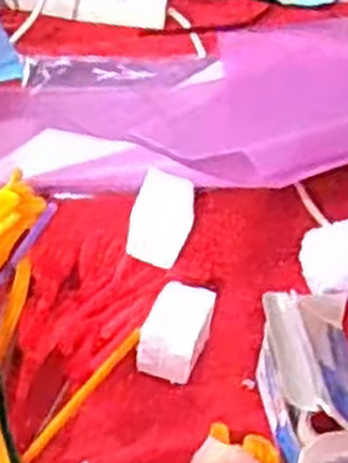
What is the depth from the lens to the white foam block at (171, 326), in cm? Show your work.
Edge pixels: (191, 286), (158, 378)
Real size across the line of sight ≈ 7.1 cm
Apparent size = √((191 - 158)² + (378 - 286)²) = 98 px
Focal length ≈ 930 px
Distance from the camera = focal length × real size / apparent size = 930 × 7.1 / 98 = 67.4 cm
